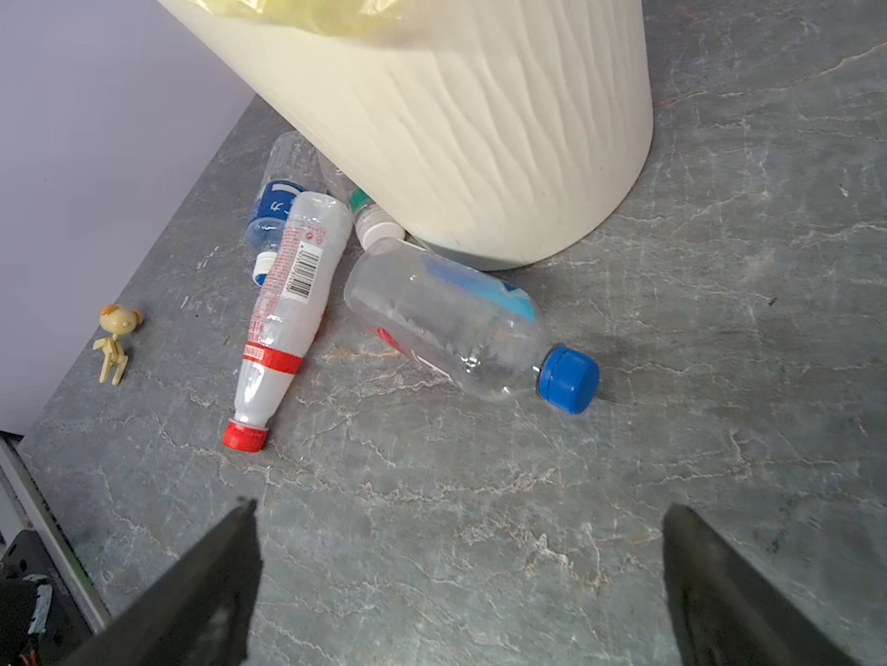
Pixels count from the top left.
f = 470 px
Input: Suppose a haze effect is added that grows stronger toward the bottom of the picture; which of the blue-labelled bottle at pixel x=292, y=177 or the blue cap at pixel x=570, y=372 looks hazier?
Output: the blue cap
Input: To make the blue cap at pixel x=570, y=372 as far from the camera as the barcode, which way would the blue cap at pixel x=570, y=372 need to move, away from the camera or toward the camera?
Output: away from the camera
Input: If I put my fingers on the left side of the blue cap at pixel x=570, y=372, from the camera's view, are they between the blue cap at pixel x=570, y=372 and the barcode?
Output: yes
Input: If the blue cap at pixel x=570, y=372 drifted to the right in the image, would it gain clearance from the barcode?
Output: yes
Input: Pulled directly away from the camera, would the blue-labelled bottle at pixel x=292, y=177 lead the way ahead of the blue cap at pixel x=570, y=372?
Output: yes
